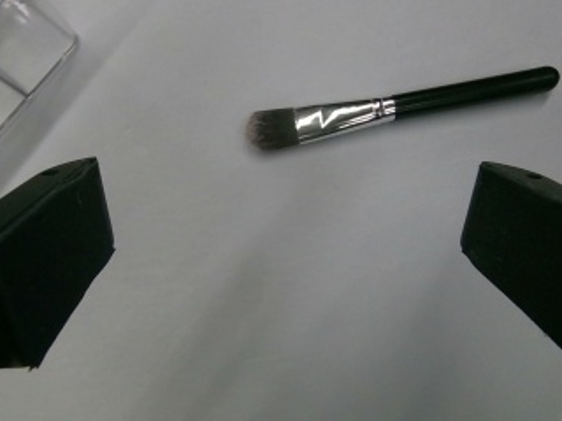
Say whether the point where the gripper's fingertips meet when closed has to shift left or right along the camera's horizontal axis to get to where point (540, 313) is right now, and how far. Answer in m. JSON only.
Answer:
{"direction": "right", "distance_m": 0.051}

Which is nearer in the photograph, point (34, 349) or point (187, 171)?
point (34, 349)

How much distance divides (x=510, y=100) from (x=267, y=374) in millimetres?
171

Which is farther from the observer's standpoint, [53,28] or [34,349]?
[53,28]

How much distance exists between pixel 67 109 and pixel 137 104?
39 mm

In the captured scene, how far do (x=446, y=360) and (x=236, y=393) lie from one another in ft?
0.301

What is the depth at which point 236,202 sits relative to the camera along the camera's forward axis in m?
0.183

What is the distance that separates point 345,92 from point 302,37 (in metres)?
0.038

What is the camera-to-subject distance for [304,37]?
19.8 cm

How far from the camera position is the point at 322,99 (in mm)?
191

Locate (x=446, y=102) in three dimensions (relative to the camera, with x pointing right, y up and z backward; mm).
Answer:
(77, 51, -181)

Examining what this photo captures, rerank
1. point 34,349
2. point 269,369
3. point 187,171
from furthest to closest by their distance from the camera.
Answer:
1. point 187,171
2. point 269,369
3. point 34,349

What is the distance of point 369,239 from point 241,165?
70 mm

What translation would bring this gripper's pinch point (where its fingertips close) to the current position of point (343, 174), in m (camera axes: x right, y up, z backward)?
(0.029, 0.013, -0.076)

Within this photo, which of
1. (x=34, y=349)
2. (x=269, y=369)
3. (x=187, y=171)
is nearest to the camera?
(x=34, y=349)

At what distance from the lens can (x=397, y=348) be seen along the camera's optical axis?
0.167 m

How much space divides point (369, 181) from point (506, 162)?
0.064 m

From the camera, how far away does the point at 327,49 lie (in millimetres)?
196

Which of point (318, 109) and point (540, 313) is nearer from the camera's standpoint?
point (540, 313)

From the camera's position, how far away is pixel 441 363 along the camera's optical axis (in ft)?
0.540

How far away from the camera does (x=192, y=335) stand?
17.1 cm

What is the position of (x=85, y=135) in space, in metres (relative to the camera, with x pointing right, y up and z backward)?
(-0.102, 0.039, -0.193)

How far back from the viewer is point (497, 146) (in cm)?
18.2

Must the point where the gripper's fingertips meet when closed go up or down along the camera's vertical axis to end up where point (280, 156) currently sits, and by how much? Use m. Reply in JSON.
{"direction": "up", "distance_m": 0.022}

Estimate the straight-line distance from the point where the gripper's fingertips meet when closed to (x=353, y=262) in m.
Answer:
0.080

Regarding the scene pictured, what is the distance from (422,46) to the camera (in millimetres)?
194

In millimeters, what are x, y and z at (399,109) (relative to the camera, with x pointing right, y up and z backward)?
(56, 48, -183)
